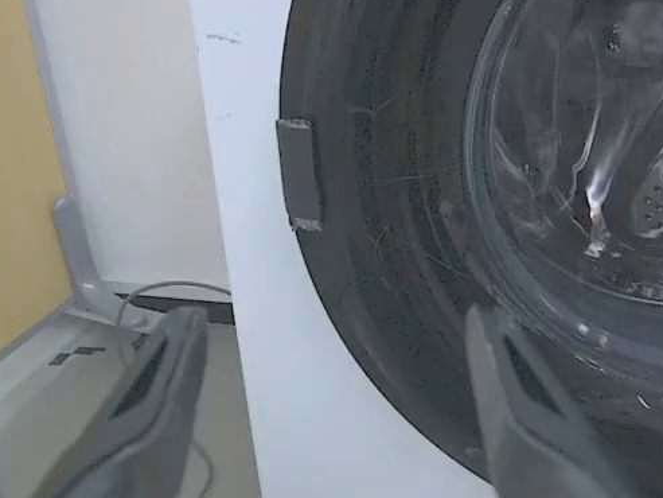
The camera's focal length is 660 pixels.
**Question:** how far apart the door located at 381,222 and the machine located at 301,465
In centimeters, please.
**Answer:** 23.2 centimeters

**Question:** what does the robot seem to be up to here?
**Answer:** It looks like it's approaching the washing machine door, possibly to open it.

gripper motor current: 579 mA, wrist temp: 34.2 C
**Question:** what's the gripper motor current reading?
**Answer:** 579 mA

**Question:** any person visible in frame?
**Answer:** No, there's nobody in view.

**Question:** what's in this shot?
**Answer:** A close view of the front of a white washing machine with a round, dark-rimmed glass door, with two gripper fingers in the foreground and a cable on the floor to the left.

